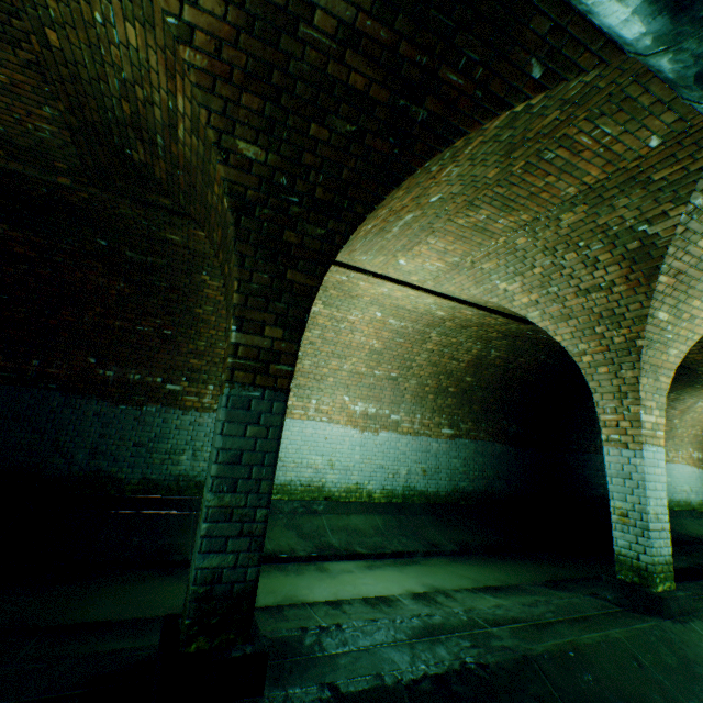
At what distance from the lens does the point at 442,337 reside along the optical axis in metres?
8.34

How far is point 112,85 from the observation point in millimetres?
2859

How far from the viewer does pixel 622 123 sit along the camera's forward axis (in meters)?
2.96

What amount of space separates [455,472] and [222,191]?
8751 millimetres

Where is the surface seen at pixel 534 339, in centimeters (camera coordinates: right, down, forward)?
(431, -27, 829)

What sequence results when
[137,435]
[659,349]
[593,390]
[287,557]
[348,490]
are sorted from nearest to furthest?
1. [659,349]
2. [593,390]
3. [287,557]
4. [137,435]
5. [348,490]

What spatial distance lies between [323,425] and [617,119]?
6.79m

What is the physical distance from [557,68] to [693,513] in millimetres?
17670

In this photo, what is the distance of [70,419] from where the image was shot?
19.9 ft

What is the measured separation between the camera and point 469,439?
9.55 meters

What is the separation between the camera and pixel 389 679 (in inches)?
96.0

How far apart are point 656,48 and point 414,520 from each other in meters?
8.35

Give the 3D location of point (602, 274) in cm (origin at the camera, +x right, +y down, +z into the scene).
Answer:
(315, -97, 441)

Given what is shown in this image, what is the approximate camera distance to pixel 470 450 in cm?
952

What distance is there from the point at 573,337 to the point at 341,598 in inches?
192

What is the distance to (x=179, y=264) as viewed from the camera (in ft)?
19.8

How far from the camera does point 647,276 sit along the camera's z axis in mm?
4090

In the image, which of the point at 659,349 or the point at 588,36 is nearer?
the point at 588,36

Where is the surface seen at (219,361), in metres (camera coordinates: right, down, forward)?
(-2.68, 0.21, 7.12)

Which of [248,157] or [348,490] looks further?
[348,490]

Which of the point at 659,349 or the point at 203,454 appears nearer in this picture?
the point at 659,349

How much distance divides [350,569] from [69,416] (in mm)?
5444

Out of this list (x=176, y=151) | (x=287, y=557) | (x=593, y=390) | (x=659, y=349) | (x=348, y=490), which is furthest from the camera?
(x=348, y=490)
